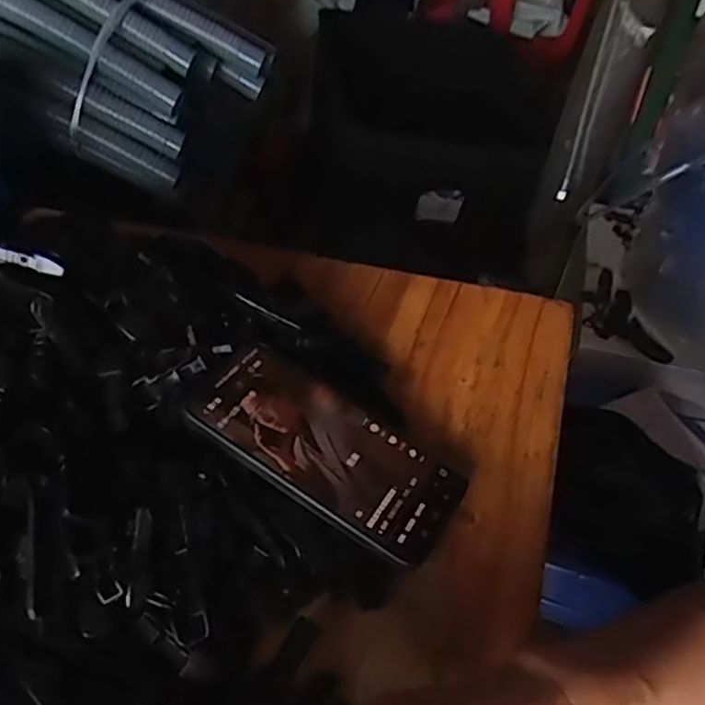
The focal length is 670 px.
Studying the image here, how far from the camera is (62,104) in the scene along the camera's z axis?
29.77 inches

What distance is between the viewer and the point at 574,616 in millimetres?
683

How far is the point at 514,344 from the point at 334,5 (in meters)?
1.354

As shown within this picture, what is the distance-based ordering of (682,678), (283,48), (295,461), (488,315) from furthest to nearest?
(283,48) → (488,315) → (295,461) → (682,678)

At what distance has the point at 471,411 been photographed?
1.502ft

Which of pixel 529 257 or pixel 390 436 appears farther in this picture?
pixel 529 257

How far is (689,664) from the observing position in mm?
301

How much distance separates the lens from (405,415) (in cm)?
44.1

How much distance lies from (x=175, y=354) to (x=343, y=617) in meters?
0.185

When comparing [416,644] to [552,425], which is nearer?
[416,644]

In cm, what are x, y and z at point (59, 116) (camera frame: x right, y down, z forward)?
(-31.9, -24.9, 76.1)

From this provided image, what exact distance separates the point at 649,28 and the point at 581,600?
78.1 centimetres

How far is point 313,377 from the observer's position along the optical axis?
0.427m

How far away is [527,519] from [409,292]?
0.741ft

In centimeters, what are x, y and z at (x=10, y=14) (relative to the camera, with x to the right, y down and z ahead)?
(-35.5, -34.2, 74.1)

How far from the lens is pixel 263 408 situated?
393 mm

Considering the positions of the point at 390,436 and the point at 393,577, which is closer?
the point at 393,577

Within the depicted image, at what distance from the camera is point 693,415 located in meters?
0.898

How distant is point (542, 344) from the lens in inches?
20.00

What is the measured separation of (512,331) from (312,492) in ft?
0.751

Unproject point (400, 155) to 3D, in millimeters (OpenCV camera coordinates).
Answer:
(90, -363, 1355)

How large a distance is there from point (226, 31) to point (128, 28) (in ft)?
0.392

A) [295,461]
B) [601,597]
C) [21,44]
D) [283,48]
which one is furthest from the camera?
[283,48]
